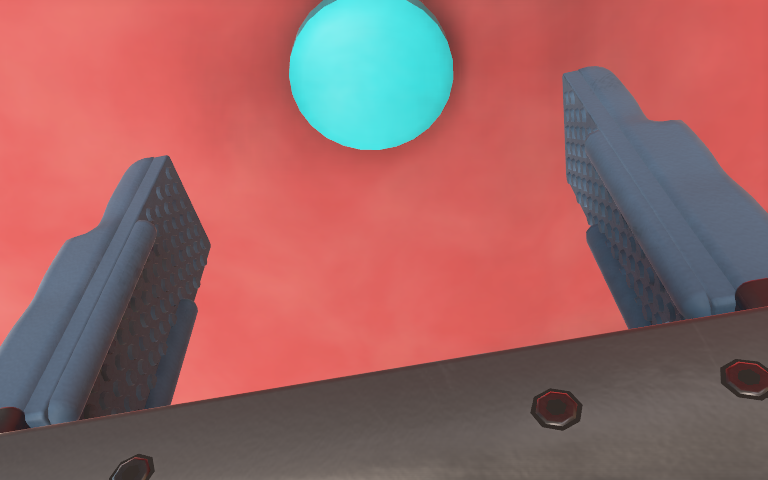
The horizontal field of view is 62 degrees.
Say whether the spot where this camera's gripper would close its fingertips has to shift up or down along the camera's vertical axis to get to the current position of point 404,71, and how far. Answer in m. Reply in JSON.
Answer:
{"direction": "up", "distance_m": 0.026}

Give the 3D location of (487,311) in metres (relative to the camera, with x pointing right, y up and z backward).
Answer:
(0.038, -0.026, -0.232)

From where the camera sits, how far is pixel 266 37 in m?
0.169

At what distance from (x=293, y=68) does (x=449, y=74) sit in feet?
0.136

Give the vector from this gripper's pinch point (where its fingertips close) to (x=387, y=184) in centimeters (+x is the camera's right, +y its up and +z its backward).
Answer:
(0.4, -0.1, -4.6)

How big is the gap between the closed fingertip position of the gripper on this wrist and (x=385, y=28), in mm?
36

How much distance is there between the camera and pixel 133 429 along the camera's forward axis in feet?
0.228

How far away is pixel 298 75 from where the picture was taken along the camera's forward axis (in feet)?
0.547

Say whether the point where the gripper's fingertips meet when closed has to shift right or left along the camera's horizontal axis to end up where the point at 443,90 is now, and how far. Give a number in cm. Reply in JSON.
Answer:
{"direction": "right", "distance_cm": 1.9}

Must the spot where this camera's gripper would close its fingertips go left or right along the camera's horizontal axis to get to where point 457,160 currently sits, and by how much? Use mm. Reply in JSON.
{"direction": "right", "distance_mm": 25}

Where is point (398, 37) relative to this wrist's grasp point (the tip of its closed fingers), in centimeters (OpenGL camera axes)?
(0.6, 3.3, -0.8)

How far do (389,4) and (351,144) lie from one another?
0.040m

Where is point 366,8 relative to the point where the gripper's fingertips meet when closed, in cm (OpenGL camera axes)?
(-0.1, 3.9, -0.4)

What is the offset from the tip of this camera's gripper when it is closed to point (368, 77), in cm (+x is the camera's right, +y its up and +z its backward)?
(-0.1, 2.5, -1.4)

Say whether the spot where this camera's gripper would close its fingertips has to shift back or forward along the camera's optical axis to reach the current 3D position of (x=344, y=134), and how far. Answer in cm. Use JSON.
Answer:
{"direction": "forward", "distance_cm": 2.4}

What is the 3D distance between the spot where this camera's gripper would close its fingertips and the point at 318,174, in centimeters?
4.6

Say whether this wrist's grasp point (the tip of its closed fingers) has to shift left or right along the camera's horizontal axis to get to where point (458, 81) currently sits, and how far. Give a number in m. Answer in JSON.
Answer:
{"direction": "right", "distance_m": 0.024}

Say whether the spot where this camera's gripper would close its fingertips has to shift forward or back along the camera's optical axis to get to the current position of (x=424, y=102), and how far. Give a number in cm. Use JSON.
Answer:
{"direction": "forward", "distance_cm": 1.9}

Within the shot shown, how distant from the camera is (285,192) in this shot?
0.653 feet

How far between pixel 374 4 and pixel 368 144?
3.9 cm
